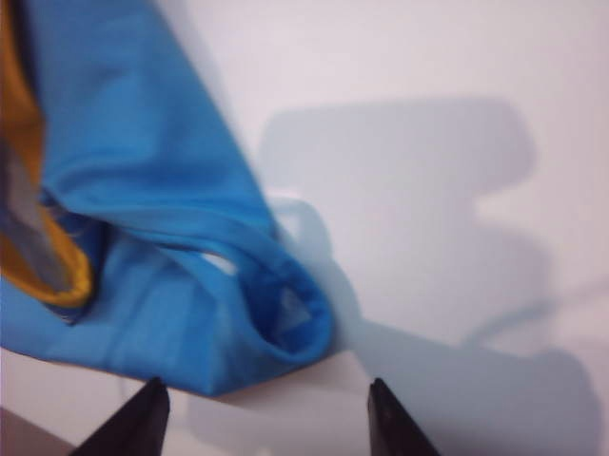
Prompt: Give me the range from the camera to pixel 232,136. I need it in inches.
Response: 6.9 inches

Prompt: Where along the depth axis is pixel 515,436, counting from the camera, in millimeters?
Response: 125 millimeters

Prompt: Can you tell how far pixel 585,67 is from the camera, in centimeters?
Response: 11.4 centimeters

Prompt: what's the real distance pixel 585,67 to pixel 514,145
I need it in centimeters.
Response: 2.6 centimeters

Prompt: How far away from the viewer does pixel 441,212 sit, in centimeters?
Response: 13.3 centimeters

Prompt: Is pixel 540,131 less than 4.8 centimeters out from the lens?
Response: no

